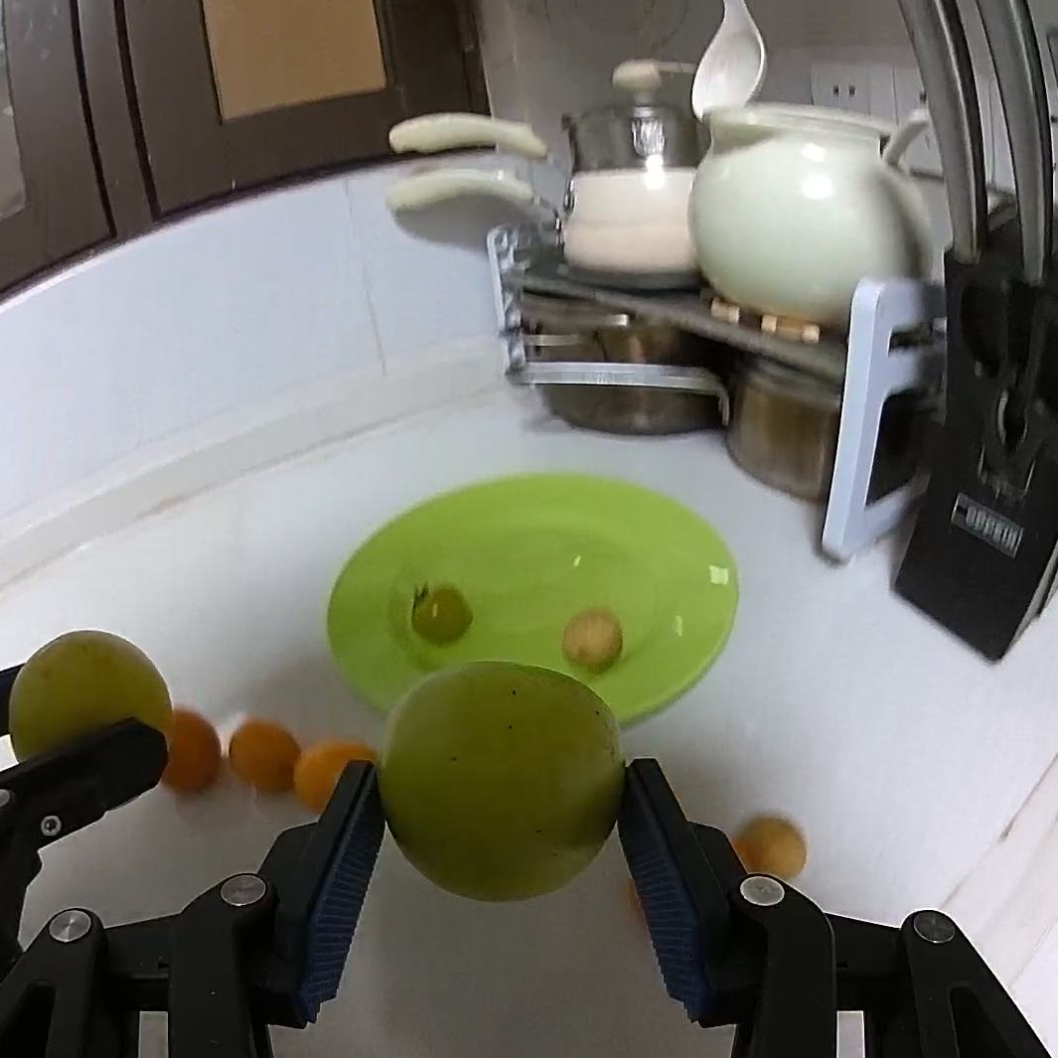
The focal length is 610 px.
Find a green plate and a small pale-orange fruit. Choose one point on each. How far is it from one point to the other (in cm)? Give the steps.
Green plate: at (538, 549), depth ≈ 36.6 cm
Small pale-orange fruit: at (262, 751), depth ≈ 24.5 cm
Offset across the image ≈ 15.8 cm
Depth offset = 36.6 - 24.5 = 12.1 cm
Total distance = √(offset across the image² + depth offset²) = √(15.8² + 12.1²) = 19.9 cm
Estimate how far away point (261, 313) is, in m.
0.470
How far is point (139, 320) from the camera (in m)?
0.419
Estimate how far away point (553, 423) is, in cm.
52.0
